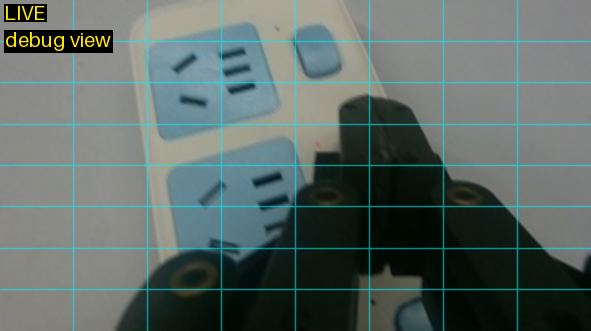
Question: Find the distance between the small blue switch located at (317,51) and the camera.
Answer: around 5.0 inches

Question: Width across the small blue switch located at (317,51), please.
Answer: around 0.5 inches

